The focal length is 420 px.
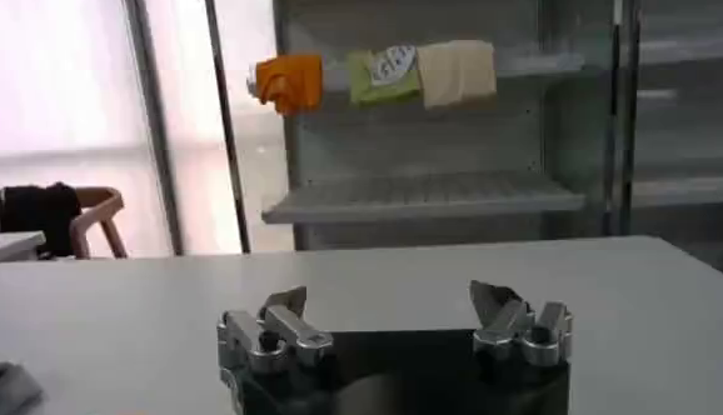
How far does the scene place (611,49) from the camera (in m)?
0.917

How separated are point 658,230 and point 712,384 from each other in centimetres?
125.6

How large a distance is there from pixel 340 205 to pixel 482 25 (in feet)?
2.624

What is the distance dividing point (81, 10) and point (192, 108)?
638 millimetres

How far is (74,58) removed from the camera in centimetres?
191.9

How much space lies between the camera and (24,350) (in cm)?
44.1

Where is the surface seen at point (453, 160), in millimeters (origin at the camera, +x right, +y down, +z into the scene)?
(334, -170, 1489)

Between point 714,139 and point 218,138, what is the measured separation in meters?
1.896

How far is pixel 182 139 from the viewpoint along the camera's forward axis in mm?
1903

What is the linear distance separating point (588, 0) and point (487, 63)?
305 mm

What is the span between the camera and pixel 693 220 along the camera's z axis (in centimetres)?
129.4

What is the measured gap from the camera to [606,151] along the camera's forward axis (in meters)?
0.984

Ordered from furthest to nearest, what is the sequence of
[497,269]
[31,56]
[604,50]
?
1. [31,56]
2. [604,50]
3. [497,269]

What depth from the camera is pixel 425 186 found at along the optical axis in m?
1.343

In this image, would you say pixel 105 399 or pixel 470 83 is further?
pixel 470 83

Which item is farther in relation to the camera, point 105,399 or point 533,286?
point 533,286

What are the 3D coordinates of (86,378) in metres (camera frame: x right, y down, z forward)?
(-0.246, 0.153, 0.380)

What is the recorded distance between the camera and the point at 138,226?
2063mm

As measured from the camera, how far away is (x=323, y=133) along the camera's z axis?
1.537 metres

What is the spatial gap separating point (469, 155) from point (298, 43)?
0.742 m

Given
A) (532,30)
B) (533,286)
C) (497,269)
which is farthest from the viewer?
(532,30)

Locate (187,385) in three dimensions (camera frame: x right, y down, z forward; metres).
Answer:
(-0.147, 0.150, 0.354)

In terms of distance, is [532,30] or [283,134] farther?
[283,134]
